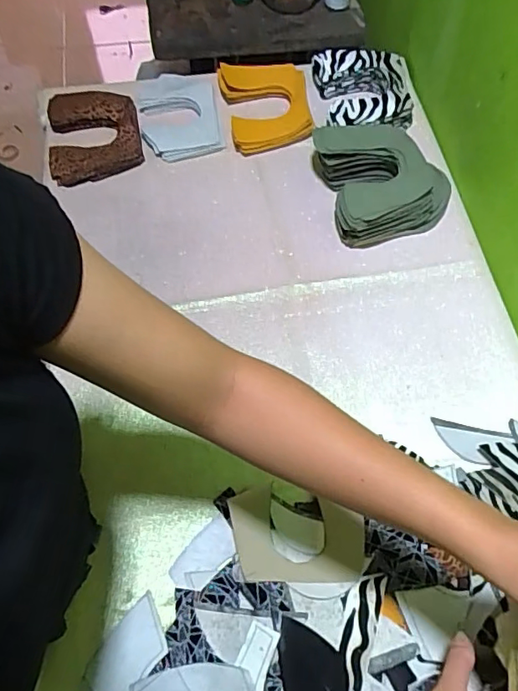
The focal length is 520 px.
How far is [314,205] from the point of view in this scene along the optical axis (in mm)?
761

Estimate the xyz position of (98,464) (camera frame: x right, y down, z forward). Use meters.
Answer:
(-0.181, 0.134, 0.588)

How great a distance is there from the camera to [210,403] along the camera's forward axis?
35.7 cm

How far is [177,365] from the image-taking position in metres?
0.329

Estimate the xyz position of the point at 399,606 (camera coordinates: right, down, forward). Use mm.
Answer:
(138, 256, 511)

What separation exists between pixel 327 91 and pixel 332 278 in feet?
1.155

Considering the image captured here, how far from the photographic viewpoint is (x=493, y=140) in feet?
2.195

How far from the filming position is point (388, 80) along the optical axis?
0.823m

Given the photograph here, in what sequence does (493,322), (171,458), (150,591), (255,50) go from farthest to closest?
(255,50) → (493,322) → (171,458) → (150,591)

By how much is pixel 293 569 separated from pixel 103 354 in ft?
1.103

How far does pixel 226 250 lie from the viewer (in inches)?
29.15

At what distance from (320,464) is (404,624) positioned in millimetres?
266

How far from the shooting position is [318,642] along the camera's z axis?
462mm

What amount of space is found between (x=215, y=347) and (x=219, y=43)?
813 mm

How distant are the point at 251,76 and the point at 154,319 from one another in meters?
0.667

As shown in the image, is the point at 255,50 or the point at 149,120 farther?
the point at 255,50

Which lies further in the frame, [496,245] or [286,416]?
[496,245]

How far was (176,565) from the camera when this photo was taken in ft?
1.809

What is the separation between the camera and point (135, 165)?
2.621 feet

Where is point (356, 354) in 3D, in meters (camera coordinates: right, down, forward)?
(0.124, 0.011, 0.666)

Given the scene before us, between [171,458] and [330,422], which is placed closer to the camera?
[330,422]

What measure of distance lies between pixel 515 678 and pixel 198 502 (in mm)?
330

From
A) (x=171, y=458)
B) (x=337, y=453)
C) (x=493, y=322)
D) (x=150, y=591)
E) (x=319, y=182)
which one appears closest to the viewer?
(x=337, y=453)
